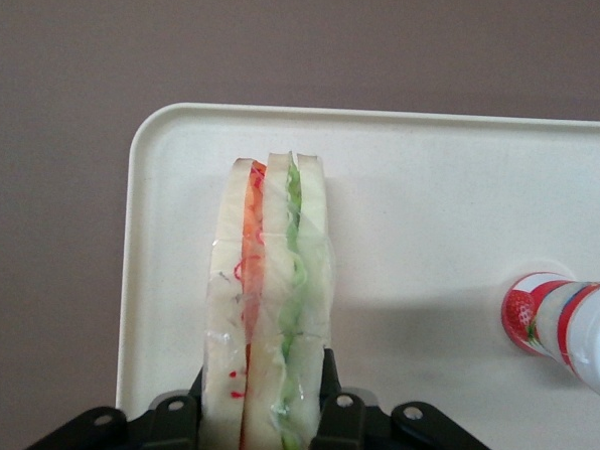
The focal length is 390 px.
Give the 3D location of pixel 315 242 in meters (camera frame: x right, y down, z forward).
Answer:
(0.005, 0.006, 0.134)

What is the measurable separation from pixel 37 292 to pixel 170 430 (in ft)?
0.632

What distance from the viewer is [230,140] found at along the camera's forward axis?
24.1cm

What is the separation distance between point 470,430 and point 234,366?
0.618ft

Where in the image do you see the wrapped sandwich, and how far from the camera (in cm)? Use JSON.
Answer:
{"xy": [268, 281], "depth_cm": 12.5}

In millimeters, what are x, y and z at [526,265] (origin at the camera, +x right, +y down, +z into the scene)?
(138, 25, 239)

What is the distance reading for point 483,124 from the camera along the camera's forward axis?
0.778 feet

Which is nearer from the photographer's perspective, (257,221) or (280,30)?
(257,221)

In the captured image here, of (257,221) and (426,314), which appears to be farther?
(426,314)

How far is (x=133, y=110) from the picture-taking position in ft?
0.807

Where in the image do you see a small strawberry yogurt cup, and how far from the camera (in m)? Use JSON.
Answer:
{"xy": [565, 326], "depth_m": 0.179}

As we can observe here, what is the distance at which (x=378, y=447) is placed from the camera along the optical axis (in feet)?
0.336

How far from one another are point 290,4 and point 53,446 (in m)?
0.254

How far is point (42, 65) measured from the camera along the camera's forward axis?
0.247 metres

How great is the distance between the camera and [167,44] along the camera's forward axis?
247 mm

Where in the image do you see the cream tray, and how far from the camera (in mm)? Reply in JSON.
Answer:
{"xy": [424, 220], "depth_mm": 240}

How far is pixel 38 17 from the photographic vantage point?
0.814ft

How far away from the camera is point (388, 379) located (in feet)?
0.774

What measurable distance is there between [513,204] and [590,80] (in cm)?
9.4

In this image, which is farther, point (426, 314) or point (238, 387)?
point (426, 314)
